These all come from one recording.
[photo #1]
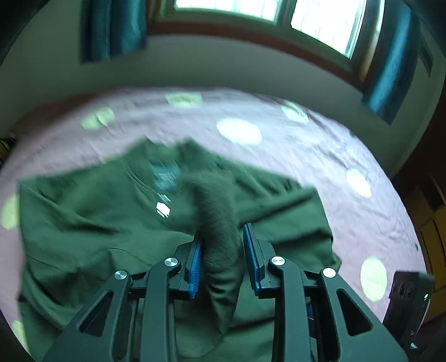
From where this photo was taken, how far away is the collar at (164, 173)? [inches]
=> 10.8 in.
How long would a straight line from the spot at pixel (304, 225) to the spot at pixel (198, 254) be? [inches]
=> 7.3 in.
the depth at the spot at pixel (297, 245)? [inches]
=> 8.2 in.
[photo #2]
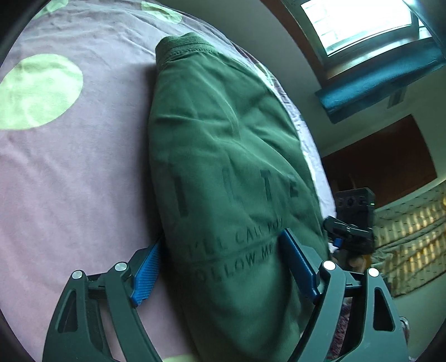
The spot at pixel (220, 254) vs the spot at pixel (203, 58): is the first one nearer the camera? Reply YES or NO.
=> YES.
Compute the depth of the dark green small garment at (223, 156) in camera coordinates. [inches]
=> 3.9 in.
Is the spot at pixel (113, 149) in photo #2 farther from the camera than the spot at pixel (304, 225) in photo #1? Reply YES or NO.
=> NO.
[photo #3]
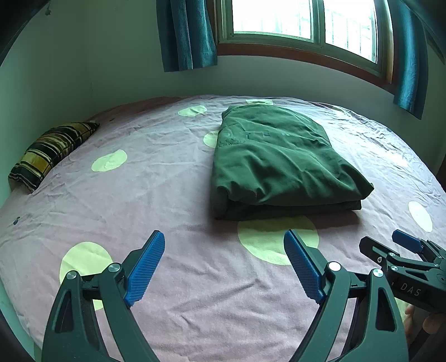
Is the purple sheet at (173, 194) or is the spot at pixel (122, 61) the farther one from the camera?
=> The spot at pixel (122, 61).
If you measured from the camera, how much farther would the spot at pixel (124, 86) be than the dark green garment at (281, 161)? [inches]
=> 20.8 in.
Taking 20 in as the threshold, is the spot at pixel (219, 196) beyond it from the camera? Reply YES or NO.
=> NO.
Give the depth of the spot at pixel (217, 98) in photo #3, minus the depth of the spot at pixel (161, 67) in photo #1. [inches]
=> 5.1 in.
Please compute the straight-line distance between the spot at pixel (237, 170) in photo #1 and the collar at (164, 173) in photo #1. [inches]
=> 4.9 in.
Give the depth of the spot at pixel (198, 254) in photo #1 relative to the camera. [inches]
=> 3.5 in.
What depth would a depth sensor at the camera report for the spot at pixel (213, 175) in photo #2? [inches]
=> 3.6 in.
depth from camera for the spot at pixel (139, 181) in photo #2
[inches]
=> 4.5 in.
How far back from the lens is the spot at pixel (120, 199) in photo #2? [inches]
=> 3.9 in.
